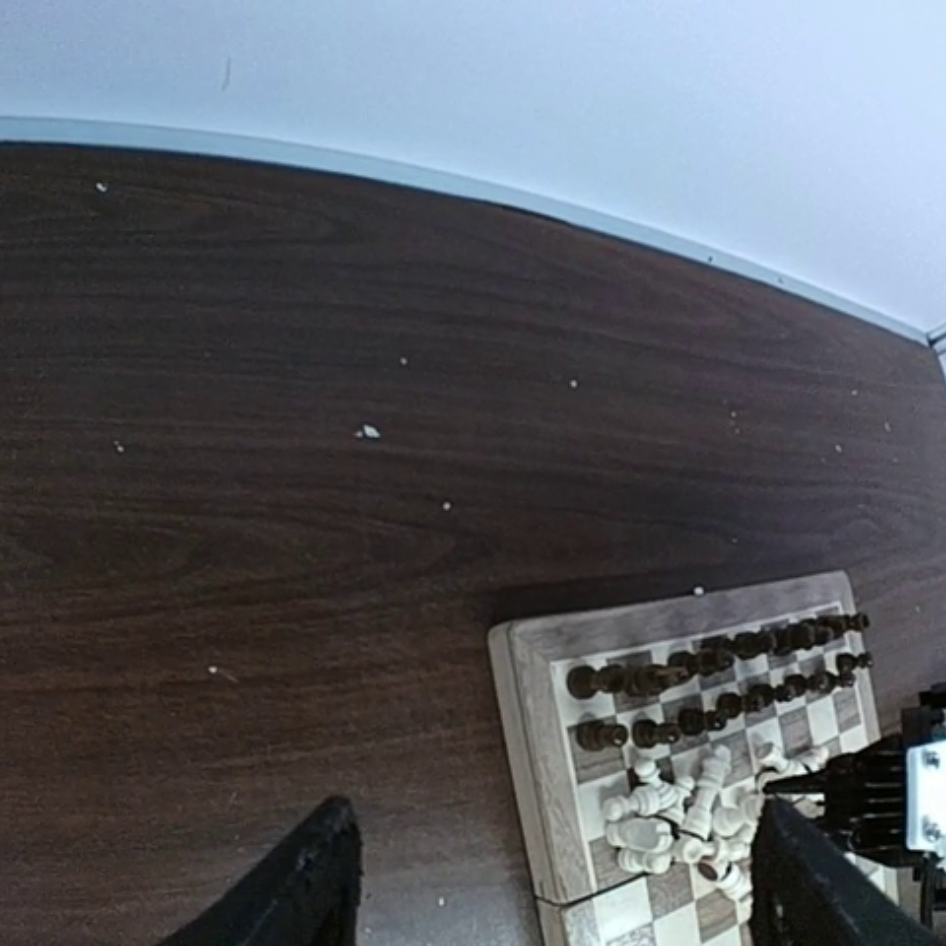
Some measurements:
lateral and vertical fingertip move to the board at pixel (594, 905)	Right 19 mm / down 217 mm.
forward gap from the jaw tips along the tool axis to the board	113 mm.
